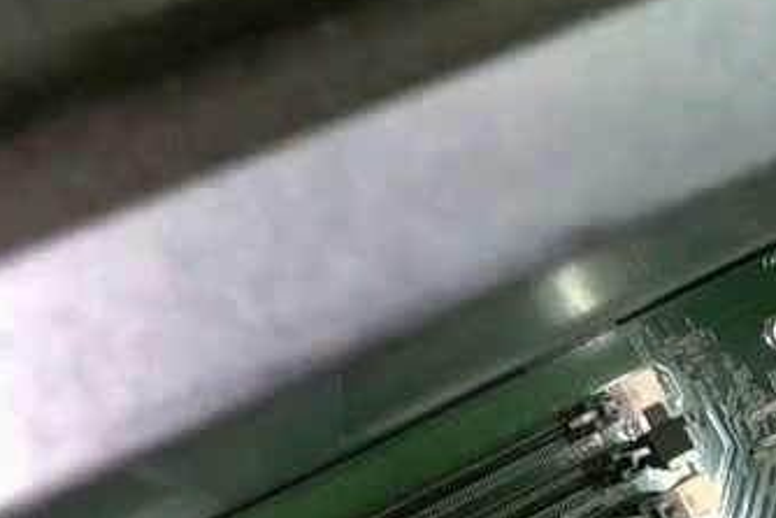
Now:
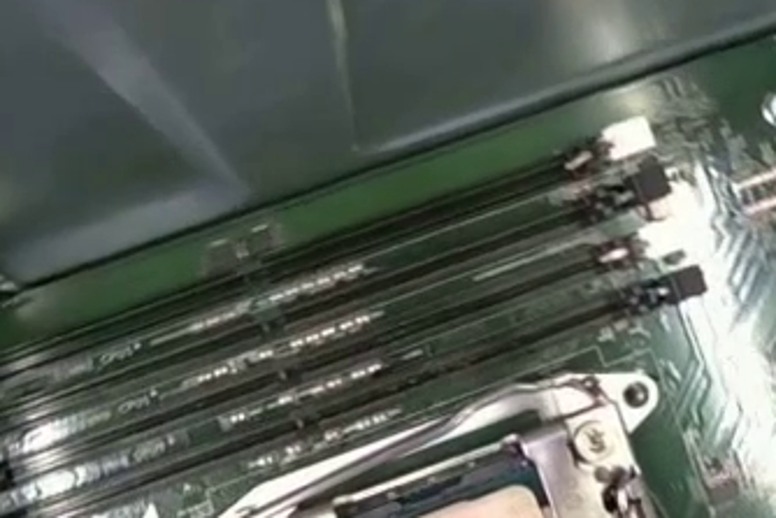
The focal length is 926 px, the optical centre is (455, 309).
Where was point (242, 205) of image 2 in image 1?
[216, 512]
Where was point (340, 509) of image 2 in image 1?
out of view
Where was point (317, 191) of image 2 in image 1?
[298, 485]
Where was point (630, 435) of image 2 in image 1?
out of view
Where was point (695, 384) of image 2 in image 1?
out of view
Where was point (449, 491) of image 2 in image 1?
out of view
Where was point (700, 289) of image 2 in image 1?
out of view
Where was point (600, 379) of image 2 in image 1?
out of view
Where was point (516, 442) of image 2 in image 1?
out of view
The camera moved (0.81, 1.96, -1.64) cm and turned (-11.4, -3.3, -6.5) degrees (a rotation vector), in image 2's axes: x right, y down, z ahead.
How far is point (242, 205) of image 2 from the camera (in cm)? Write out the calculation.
Same point in image 1: (216, 512)
Lens distortion: small
Without the rotation = (216, 512) rotated by (11.4, 3.3, 6.5) degrees = (266, 299)
Shift in y = 299 - 205 = 94 px
Pixels from centre = 299 - 309 = -10 px
Depth = (focal length * move down - pixels from centre * move ahead) / shift = (926 * 1.96 - (-10) * (-1.64)) / 94 = (1814.96 - 16.4) / 94 = 1798.56 / 94 = 19.1 cm
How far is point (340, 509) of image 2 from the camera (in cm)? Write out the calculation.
Same point in image 1: out of view, so can't triangulate
Depth by eye: about 18.3 cm
